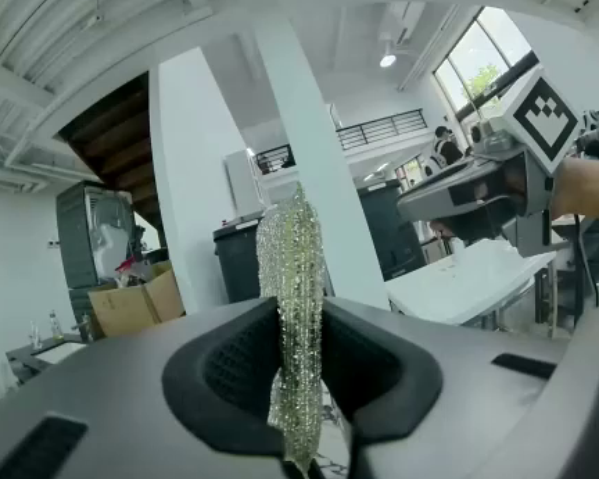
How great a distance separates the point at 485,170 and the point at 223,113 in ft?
11.542

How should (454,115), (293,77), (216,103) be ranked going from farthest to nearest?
1. (454,115)
2. (216,103)
3. (293,77)

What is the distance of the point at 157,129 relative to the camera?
1.130 metres

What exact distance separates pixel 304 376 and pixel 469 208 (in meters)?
0.188

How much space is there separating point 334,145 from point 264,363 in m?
0.912

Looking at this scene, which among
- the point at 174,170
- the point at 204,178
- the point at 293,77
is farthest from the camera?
the point at 204,178

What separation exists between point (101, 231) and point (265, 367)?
2.104 meters

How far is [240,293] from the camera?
127.1 centimetres

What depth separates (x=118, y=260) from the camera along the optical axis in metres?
1.519

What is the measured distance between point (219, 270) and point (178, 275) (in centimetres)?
41.2

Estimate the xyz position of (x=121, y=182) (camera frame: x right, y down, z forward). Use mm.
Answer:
(-2283, -627, 2119)

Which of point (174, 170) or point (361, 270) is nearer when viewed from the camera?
point (361, 270)

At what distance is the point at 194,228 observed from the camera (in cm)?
137.3

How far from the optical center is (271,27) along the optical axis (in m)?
0.813

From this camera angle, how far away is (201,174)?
1644 mm

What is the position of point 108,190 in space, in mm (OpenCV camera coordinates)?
(-1784, -371, 1513)

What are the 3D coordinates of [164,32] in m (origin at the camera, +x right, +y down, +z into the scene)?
(-0.941, -1.355, 0.833)

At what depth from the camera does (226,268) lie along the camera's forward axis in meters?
1.271

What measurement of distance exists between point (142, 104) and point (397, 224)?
8.181 ft

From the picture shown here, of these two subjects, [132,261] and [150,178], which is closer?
[132,261]

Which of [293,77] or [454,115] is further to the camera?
[454,115]

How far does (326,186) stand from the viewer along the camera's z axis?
88.0cm

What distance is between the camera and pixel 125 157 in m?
1.862
